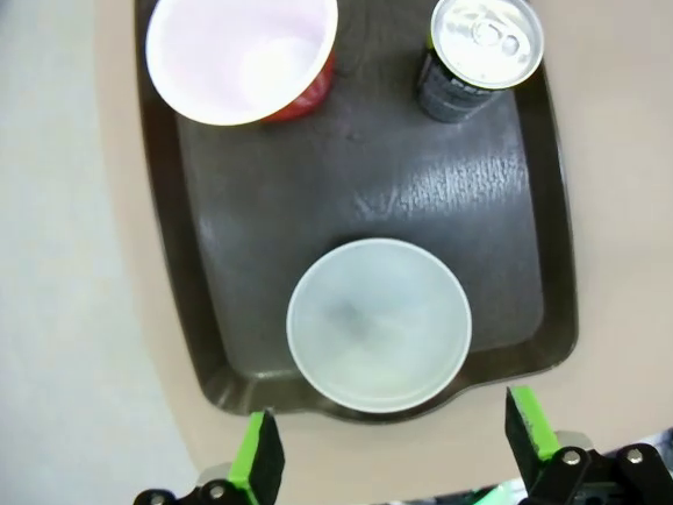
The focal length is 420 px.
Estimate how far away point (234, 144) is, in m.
0.28
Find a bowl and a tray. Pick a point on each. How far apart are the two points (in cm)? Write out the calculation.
Bowl: at (379, 324), depth: about 30.1 cm
Tray: at (465, 211), depth: about 29.8 cm
Offset across the image: about 10.2 cm
Depth offset = 30.1 - 29.8 = 0.3 cm
Total distance = sqrt(offset across the image^2 + depth offset^2) = sqrt(10.2^2 + 0.3^2) = 10.2 cm
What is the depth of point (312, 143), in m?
0.28
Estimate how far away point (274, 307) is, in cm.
30.7
